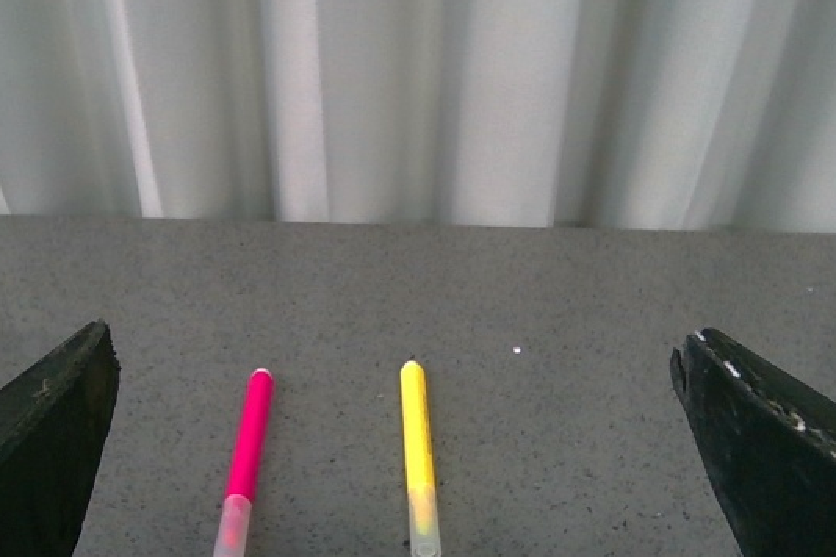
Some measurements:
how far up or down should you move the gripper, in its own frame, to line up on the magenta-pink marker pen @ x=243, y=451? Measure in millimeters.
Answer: Down: 260 millimeters.
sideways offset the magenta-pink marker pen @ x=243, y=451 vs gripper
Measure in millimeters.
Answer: Left: 62 millimeters.
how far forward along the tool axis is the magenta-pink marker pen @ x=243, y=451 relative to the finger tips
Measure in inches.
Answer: About 7.8 inches.
